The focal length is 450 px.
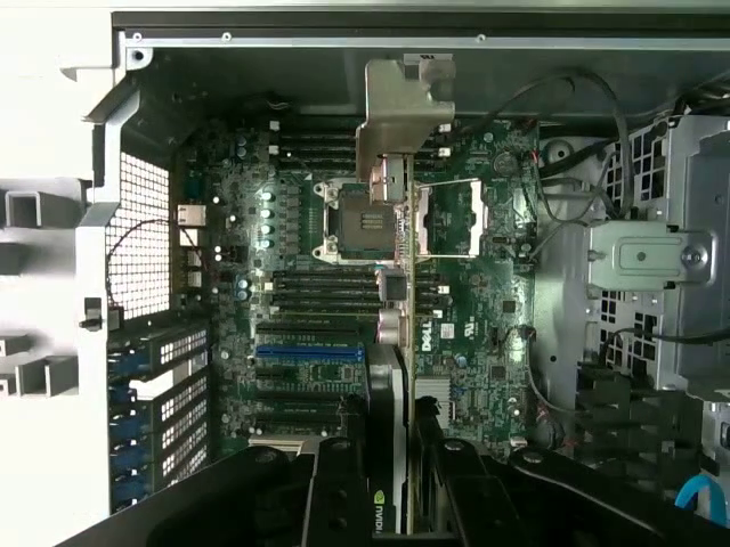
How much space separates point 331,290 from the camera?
397 millimetres

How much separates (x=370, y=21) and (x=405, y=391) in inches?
8.03

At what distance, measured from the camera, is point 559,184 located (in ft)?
1.316

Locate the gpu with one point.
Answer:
(391, 228)

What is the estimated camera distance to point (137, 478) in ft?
0.965

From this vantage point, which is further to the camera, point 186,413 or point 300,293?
point 300,293

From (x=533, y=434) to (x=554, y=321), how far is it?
0.339 ft

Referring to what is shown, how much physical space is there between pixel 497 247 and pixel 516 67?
0.158m

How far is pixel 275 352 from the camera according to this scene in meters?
0.395

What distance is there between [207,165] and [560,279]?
33.1cm

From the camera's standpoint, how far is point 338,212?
0.393m

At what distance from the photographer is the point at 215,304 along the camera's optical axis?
40.3cm

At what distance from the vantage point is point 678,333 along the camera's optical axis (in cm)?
31.8

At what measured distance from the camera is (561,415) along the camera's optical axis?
0.400m

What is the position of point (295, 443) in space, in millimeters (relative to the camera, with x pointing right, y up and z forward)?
(-60, -145, 393)

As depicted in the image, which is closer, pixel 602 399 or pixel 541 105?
pixel 602 399

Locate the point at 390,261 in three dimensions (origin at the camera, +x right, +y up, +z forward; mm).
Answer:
(23, 15, 394)

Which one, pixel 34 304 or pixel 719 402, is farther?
pixel 34 304
